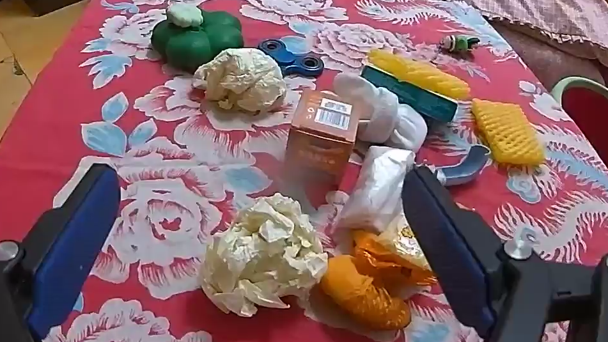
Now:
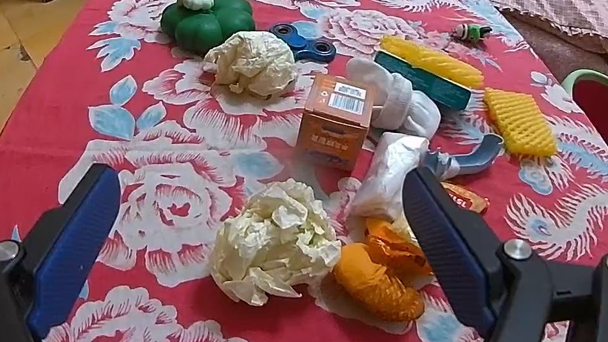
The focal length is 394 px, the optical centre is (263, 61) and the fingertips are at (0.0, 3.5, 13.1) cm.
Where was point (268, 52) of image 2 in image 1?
[257, 68]
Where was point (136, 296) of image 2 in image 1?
[130, 308]
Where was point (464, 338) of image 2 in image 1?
out of view
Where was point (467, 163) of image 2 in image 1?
[454, 175]
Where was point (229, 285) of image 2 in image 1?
[220, 297]
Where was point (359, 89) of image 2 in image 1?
[345, 105]
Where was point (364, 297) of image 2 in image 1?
[352, 307]
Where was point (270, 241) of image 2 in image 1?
[258, 254]
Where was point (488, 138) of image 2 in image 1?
[475, 149]
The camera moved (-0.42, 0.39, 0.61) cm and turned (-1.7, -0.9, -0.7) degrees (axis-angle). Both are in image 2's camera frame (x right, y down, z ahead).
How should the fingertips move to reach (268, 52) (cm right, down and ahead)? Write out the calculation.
In image 1: (257, 68)
Lens distortion: small
Corrected for the turn = (257, 68) rotated by (1.7, 0.9, 0.7) degrees = (263, 56)
Disparity in x = 263 - 268 = -5 px, too small to triangulate
Depth ≈ 31.8 cm
Right of the camera = (x - centre x) * depth / focal length = (268 - 263) * 31.8 / 394 = 0.4 cm
Down from the camera = (y - centre y) * depth / focal length = (52 - 61) * 31.8 / 394 = -0.7 cm
Offset = (right, down, depth) - fingertips = (0.4, -0.7, 31.8) - (0.0, 3.5, 13.1) = (0.4, -4.2, 18.7) cm
Would closing now pinch that exact spot? no
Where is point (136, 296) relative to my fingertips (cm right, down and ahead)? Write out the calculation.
In image 1: (130, 308)
Lens distortion: too large to triangulate
Depth ≈ 18.4 cm
Right of the camera ≈ -7.1 cm
Down from the camera ≈ 13.1 cm
Offset = (right, down, depth) - fingertips = (-7.1, 13.1, 18.4) - (0.0, 3.5, 13.1) = (-7.1, 9.6, 5.3) cm
Would closing now pinch that exact spot? no
